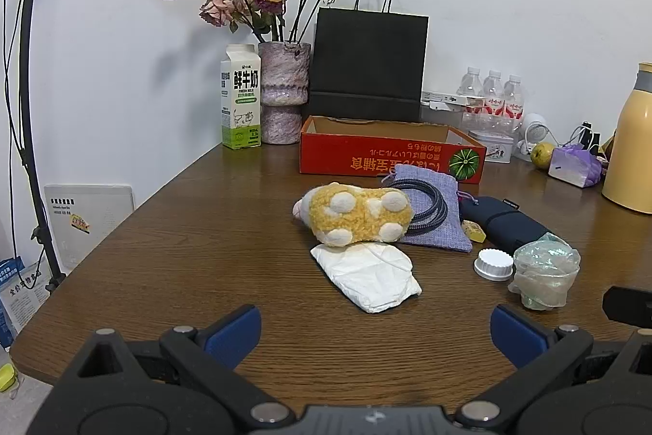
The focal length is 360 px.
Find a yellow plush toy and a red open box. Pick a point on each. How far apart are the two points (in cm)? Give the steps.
Yellow plush toy: at (357, 213), depth ≈ 33.7 cm
Red open box: at (393, 153), depth ≈ 60.5 cm
Difference in the image plane ≈ 11.6 cm
Depth difference = 60.5 - 33.7 = 26.8 cm
Total distance = sqrt(difference in the image plane^2 + depth difference^2) = sqrt(11.6^2 + 26.8^2) = 29.2 cm
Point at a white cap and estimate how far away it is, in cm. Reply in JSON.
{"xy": [494, 264], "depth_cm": 34.4}
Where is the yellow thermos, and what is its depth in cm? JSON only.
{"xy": [641, 138], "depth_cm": 57.0}
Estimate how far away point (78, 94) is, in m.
0.770
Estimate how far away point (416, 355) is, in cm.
24.2
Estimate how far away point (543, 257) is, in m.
0.286
